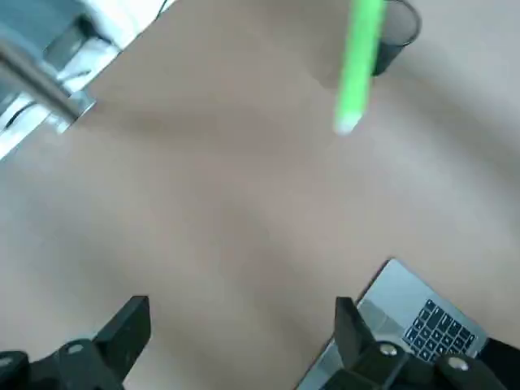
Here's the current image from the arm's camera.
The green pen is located 8.4 in from the end effector's fingertips.
